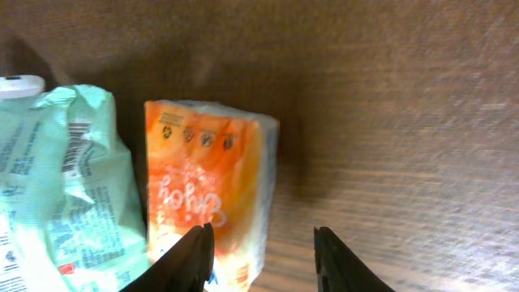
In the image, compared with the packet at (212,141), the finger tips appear lower.
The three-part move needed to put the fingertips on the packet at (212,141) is 1.6 centimeters to the left, 3.4 centimeters up and 1.3 centimeters forward.
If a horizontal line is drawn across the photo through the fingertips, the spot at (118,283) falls below it.
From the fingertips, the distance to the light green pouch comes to 8.6 centimeters.
